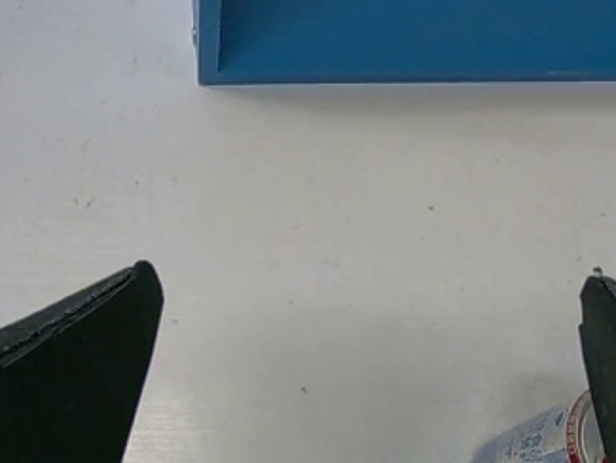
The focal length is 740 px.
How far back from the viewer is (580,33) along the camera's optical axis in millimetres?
544

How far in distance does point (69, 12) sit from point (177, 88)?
90mm

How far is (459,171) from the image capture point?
48.9 centimetres

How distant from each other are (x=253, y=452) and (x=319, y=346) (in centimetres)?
6.8

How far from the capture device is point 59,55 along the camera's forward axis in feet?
1.591

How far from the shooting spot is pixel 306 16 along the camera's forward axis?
512 mm

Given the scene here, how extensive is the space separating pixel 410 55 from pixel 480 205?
0.387 ft

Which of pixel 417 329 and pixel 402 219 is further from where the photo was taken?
pixel 402 219

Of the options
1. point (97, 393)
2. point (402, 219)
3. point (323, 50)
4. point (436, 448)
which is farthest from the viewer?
point (323, 50)

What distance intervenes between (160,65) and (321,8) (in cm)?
11.8

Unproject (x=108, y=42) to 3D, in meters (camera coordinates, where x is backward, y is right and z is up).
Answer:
(-0.494, -0.128, 0.123)

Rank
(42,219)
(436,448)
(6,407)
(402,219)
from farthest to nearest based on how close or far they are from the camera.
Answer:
(402,219) → (42,219) → (436,448) → (6,407)

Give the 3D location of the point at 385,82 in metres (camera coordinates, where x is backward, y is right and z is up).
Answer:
(-0.510, 0.054, 0.103)

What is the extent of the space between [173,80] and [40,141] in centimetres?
8.9

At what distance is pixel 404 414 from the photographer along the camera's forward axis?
0.417m

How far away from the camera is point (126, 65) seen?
1.605ft

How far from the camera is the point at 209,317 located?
427 mm

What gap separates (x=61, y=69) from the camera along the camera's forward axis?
0.481 meters

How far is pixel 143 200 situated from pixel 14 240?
0.236 ft

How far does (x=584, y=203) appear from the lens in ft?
1.616

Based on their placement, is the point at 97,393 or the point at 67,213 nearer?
the point at 97,393

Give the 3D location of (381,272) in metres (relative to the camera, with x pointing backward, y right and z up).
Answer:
(-0.452, 0.046, -0.025)

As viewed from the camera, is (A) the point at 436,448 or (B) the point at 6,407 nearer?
(B) the point at 6,407
